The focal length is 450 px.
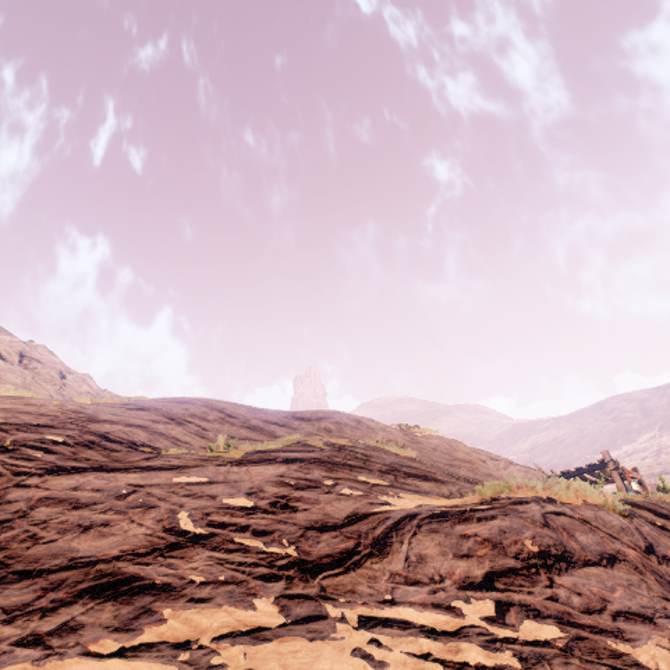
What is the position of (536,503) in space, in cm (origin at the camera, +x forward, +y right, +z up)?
(527, 227, -195)

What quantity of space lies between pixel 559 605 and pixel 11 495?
21.2 feet

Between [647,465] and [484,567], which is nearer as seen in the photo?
[484,567]

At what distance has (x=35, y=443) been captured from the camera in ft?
25.1

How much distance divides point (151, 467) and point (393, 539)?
4.49m

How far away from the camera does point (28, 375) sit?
27.0m

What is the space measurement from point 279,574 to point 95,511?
279 cm

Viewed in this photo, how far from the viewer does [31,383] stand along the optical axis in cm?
2608

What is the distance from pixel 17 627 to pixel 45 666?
27.7 inches

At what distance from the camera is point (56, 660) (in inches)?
106

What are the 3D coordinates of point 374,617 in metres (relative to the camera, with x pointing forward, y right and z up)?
(3.34, 0.28, -2.16)

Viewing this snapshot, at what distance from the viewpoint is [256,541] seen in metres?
4.76

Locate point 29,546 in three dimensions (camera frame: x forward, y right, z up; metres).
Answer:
(4.42, -3.31, -2.31)

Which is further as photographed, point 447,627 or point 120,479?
point 120,479

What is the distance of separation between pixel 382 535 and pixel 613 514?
105 inches

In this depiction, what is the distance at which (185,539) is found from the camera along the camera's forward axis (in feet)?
15.5

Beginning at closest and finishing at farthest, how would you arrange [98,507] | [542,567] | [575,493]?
[542,567]
[98,507]
[575,493]

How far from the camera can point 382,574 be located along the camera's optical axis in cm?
416

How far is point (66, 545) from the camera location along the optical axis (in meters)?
4.47

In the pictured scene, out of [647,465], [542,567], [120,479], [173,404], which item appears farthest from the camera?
[647,465]

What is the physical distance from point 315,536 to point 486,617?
1991 millimetres

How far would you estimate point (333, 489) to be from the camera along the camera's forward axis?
6.64 metres

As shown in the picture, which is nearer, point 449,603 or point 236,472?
point 449,603
